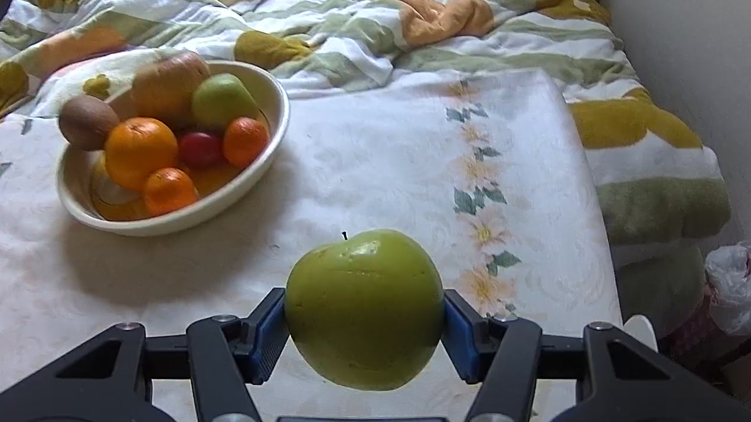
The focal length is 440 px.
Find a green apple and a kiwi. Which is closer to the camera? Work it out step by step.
Green apple: pixel (362, 298), depth ≈ 11.1 cm
Kiwi: pixel (87, 119), depth ≈ 28.2 cm
Compare the depths: 11.1 < 28.2
Closer to the camera: green apple
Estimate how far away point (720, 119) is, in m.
0.60
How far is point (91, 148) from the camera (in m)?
0.29
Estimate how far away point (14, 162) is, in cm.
35.5
